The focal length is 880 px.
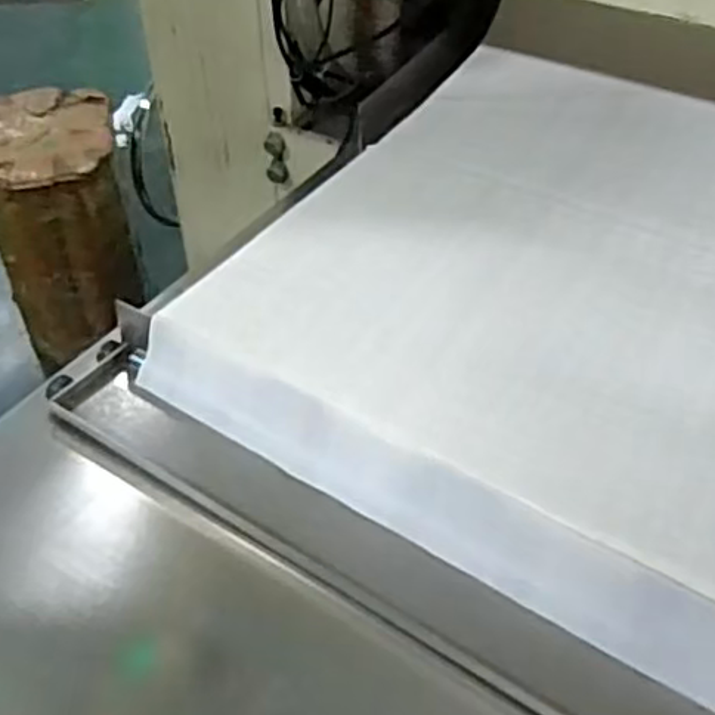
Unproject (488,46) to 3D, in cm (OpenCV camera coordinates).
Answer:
(20.9, -49.6, 133.5)

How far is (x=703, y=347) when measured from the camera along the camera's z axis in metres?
0.900

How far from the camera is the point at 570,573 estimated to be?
2.524 ft

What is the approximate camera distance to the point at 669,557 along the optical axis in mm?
743

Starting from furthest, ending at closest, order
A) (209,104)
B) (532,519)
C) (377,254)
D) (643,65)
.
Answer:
(209,104), (643,65), (377,254), (532,519)

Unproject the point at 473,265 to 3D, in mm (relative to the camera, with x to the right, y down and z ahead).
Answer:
(133, -108, 994)

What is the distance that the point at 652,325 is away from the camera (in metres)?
0.927

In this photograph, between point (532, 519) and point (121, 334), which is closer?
point (532, 519)

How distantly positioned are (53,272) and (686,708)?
4.107ft

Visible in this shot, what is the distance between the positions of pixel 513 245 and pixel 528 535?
371 millimetres

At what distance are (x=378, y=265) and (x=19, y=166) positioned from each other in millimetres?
832

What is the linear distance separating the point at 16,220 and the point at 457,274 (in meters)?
0.895

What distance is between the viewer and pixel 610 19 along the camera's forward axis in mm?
1271

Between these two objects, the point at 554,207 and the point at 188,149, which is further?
the point at 188,149

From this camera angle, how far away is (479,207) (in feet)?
3.488

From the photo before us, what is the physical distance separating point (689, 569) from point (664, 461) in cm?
10.2

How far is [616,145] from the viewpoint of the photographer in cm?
114.5

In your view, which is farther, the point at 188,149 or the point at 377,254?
the point at 188,149

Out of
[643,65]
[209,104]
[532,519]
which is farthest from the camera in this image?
[209,104]

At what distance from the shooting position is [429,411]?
0.837 metres

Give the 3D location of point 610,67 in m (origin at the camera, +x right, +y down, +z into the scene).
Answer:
(0.398, -0.455, 1.306)

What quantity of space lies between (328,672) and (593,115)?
2.604 feet

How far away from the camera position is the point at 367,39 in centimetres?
132.1
